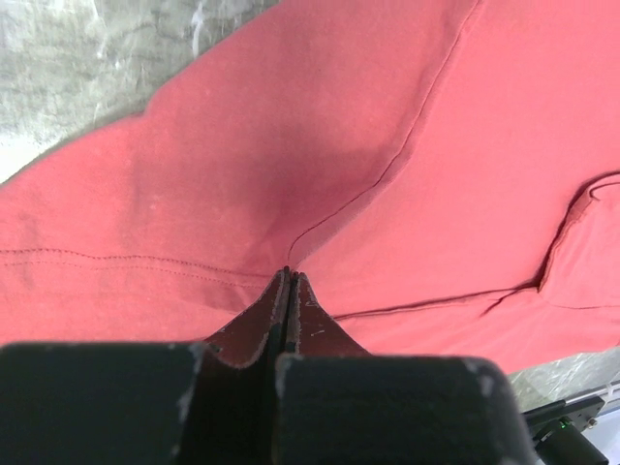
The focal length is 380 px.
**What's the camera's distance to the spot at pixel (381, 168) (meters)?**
The spot at pixel (381, 168) lies at roughly 0.211 m from the camera.

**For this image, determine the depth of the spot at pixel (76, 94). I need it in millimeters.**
The spot at pixel (76, 94) appears at a camera distance of 145 mm.

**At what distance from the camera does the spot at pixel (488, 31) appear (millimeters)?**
The spot at pixel (488, 31) is at a depth of 196 mm.

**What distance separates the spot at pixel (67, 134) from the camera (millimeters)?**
The z-distance from the camera to the spot at pixel (67, 134) is 151 mm.

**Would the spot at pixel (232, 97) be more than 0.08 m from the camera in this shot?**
yep

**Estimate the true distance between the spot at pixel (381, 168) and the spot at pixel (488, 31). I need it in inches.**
Between the spot at pixel (381, 168) and the spot at pixel (488, 31), the distance is 3.5 in.

